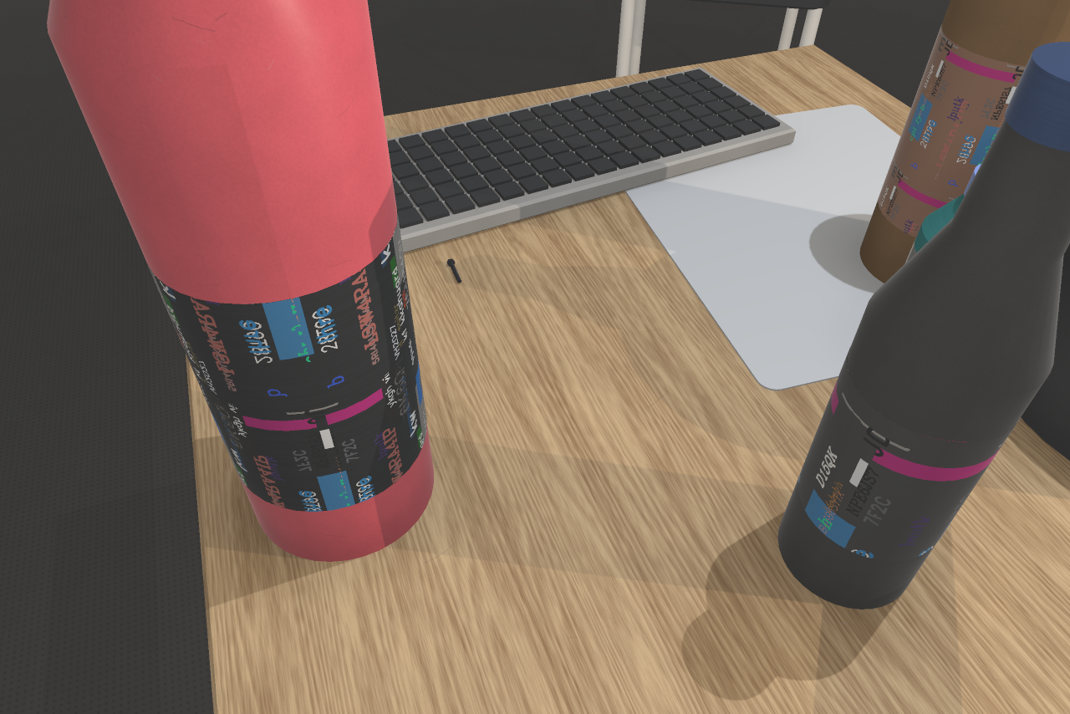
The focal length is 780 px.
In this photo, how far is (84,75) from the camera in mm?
203

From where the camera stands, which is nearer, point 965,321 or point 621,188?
point 965,321

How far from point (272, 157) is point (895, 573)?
285mm

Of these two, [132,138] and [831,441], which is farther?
[831,441]

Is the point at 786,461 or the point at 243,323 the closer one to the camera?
the point at 243,323

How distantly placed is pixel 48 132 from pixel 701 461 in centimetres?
225.9

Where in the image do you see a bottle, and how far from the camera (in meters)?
[941,363], 0.245 meters

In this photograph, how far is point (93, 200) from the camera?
72.21 inches

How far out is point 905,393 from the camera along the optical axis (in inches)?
10.13

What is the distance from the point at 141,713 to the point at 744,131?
3.265 ft

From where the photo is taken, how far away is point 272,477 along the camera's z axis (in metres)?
0.315

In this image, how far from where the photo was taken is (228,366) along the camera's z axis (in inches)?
10.65

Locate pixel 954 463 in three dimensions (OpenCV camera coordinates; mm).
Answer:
(145, 37, 268)

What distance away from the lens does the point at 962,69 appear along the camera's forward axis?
1.333 ft

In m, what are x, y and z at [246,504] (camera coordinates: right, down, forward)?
(-0.141, 0.072, 0.379)

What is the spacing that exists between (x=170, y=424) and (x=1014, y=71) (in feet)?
4.304

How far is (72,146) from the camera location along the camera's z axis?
79.22 inches

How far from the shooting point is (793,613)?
0.339 m
